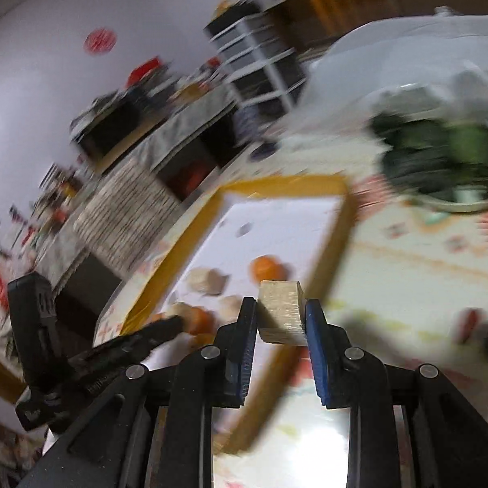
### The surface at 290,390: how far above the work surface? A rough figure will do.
around 0 inches

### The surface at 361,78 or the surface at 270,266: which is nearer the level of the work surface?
the surface at 270,266

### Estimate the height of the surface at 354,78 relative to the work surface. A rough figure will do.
around 4 inches

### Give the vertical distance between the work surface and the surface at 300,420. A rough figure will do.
around 0 inches

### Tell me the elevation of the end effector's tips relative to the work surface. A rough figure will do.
around 4 inches

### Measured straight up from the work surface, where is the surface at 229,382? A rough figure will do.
around 5 inches

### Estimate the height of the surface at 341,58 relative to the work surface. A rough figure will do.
around 5 inches

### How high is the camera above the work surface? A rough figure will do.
around 8 inches

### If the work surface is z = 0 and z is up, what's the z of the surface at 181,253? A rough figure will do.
around 1 inch

